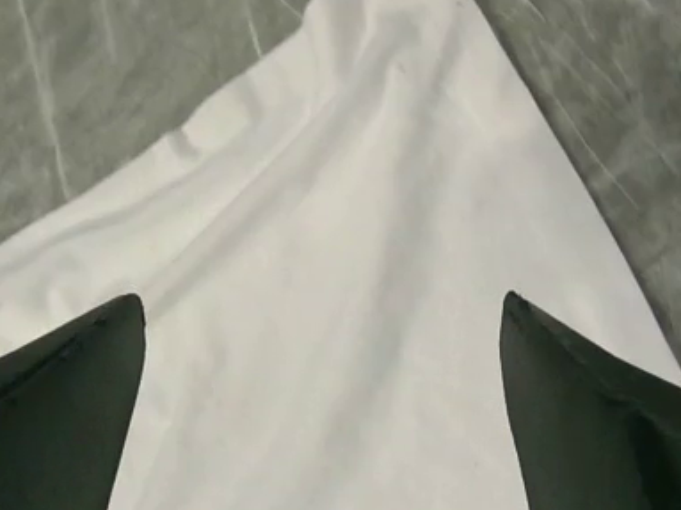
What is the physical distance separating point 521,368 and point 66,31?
272 mm

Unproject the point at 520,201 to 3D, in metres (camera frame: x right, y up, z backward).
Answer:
(0.067, 0.020, -0.259)

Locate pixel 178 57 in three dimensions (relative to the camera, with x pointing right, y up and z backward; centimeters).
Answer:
(-6.9, 8.5, -29.7)

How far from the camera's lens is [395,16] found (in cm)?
26.4

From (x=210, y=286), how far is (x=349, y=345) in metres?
0.07

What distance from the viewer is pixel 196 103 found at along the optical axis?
29.7cm

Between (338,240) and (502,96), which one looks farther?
(338,240)

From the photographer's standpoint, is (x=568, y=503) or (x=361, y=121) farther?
(x=361, y=121)

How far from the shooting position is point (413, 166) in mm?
270

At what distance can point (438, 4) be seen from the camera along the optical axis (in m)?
0.26

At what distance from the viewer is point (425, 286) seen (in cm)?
27.5

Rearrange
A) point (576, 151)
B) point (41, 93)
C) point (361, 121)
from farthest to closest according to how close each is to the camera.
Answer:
point (41, 93) > point (361, 121) > point (576, 151)

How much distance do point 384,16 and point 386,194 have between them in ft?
0.22

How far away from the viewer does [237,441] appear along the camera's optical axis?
0.31m

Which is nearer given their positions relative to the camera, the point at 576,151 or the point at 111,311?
the point at 111,311

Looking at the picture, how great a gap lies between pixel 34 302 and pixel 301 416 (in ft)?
0.48

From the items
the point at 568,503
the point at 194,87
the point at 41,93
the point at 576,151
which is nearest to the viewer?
the point at 568,503

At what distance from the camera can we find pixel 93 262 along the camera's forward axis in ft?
1.07

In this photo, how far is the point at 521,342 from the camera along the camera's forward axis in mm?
130

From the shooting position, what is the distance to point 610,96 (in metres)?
0.24

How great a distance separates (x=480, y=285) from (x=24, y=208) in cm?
22.0

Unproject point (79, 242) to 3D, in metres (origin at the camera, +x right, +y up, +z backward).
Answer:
(-0.122, 0.006, -0.327)

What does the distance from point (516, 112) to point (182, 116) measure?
0.14 metres
